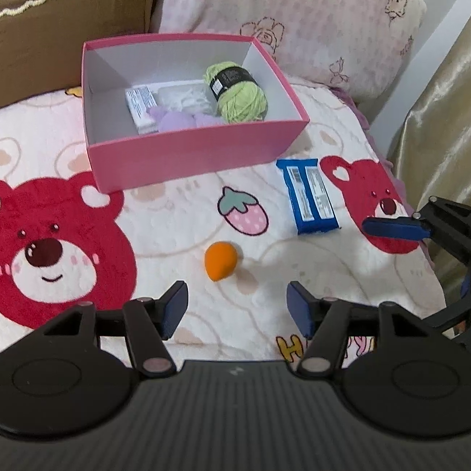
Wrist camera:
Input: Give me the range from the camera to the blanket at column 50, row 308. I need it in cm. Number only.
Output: 25.6
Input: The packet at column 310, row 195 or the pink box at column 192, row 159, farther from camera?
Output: packet
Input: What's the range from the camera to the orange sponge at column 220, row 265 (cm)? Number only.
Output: 31.9
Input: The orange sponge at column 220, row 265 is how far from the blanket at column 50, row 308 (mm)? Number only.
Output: 218
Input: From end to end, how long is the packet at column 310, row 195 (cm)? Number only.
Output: 12.5
